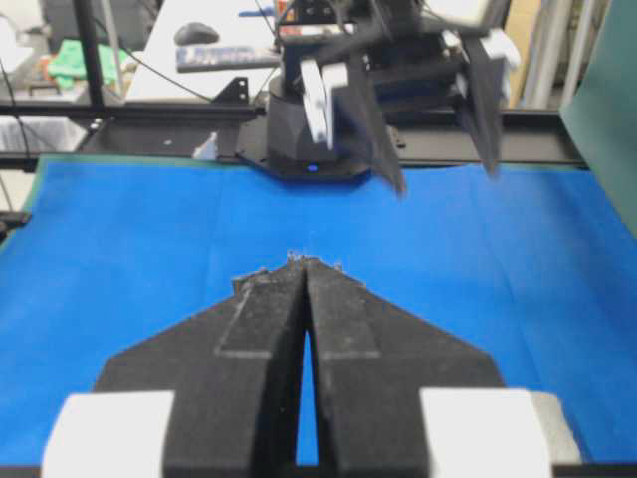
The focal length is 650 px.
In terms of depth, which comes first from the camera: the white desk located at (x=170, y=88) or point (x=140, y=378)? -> Point (x=140, y=378).
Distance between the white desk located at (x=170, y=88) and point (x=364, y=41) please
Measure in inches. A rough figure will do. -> 29 inches.
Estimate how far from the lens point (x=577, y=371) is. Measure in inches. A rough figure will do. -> 21 inches.
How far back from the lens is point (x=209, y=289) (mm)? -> 596 millimetres.
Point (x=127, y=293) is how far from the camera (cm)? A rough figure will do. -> 59 centimetres.
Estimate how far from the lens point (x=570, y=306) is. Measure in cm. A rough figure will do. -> 60 centimetres.
